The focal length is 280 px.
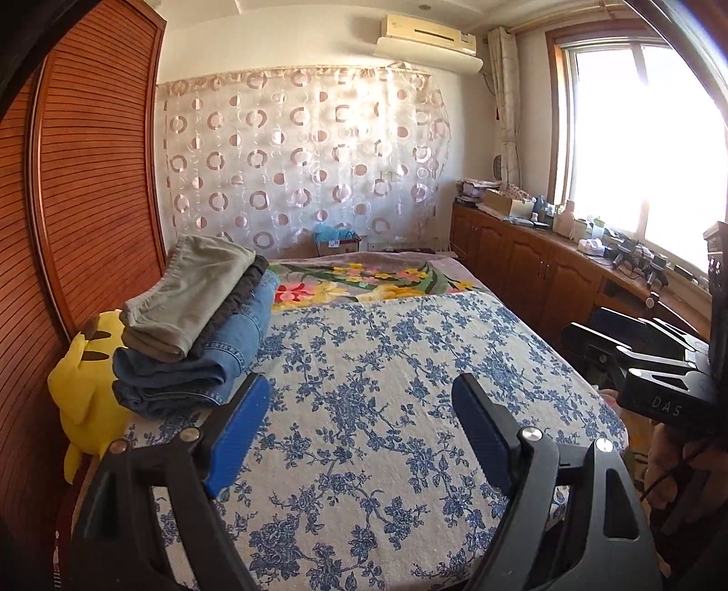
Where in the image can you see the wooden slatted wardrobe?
(82, 191)

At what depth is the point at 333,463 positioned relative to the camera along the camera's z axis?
0.835 ft

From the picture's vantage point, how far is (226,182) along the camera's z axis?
177.6cm

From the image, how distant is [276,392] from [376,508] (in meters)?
0.20

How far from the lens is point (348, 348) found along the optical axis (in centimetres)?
42.9

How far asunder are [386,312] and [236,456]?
0.46 metres

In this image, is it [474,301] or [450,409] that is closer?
[450,409]

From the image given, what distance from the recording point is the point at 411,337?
17.96 inches

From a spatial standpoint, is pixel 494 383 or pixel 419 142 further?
pixel 419 142

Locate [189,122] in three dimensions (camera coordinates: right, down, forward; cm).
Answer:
(-129.3, -134.0, 146.4)

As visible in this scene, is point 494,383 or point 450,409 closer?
point 450,409

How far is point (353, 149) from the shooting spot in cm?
189.1

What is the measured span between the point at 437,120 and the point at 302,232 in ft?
4.73

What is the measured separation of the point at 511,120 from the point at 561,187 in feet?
2.15

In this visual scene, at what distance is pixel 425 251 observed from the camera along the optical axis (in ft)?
7.34

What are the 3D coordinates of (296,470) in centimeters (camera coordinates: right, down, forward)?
(-6.7, 17.3, 24.3)

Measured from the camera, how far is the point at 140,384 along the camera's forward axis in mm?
234

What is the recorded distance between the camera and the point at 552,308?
1.33 meters

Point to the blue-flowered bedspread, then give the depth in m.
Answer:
[387,409], 0.324 m

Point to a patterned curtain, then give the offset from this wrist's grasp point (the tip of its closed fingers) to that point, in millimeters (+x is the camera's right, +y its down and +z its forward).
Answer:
(300, 159), offset (-452, -1088, 1712)

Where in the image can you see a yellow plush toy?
(87, 386)
